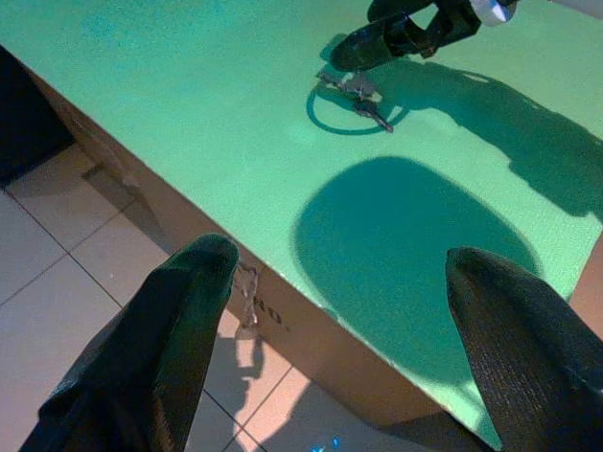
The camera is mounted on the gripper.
does the point at 403,203 sit further than 15 cm away from the lens
A) No
B) Yes

B) Yes

For this image, determine the depth of the point at 591,149.
A) 29.1 cm
B) 13.8 cm
C) 6.6 cm

A) 29.1 cm

How far back from the lens is the point at 75,76?
A) 49.0 cm
B) 13.4 cm
C) 31.8 cm
D) 20.6 cm

C) 31.8 cm

need distance the point at 467,203 to the point at 75,76
A) 115.2 cm
B) 75.4 cm
C) 49.3 cm
D) 32.2 cm

D) 32.2 cm

Along the viewing direction, how far away is the point at 519,343?
A) 17.0 cm
B) 6.9 cm
C) 10.8 cm

B) 6.9 cm

